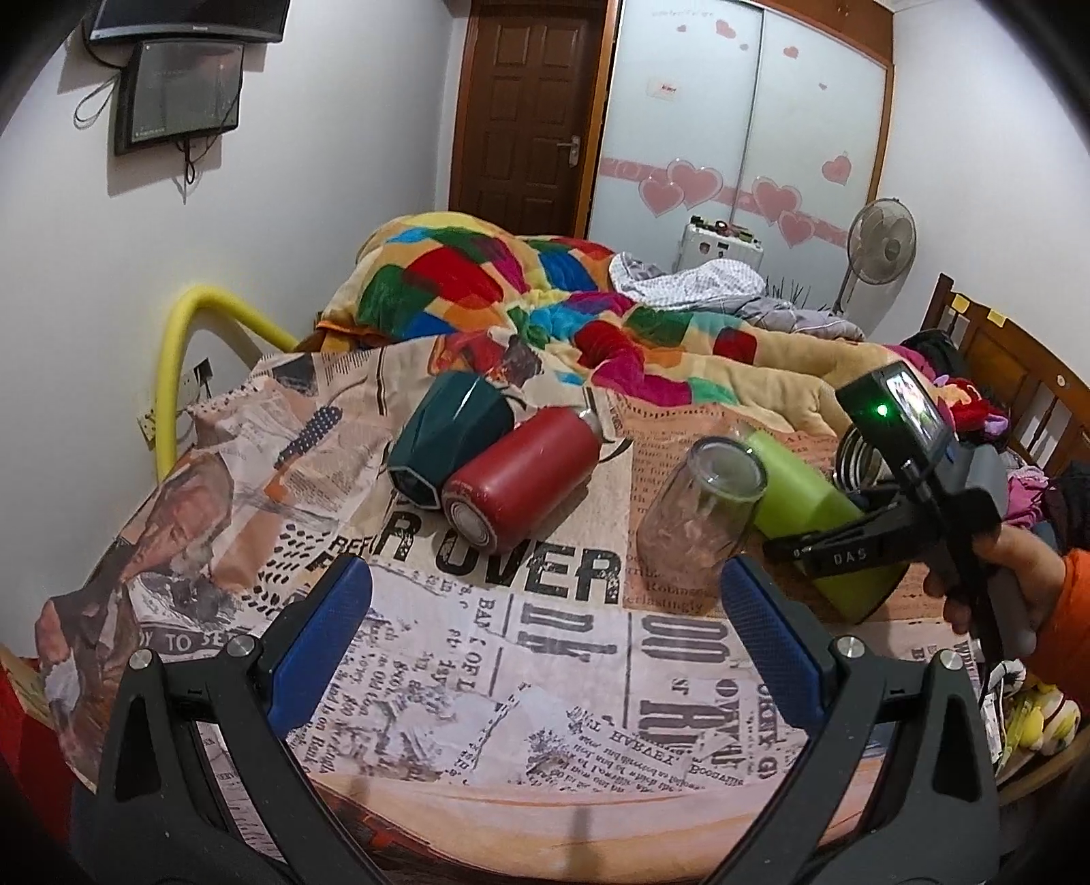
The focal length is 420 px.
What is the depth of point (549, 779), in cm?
16.0
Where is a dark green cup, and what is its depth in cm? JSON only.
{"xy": [449, 436], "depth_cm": 27.3}
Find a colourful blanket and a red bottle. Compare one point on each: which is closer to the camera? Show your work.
Colourful blanket: pixel (545, 299), depth ≈ 86.4 cm
Red bottle: pixel (517, 476), depth ≈ 25.7 cm
Depths: 25.7 < 86.4
Answer: red bottle
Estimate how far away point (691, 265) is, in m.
1.657
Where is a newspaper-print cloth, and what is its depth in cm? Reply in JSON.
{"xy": [545, 653], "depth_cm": 21.8}
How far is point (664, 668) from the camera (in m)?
0.213
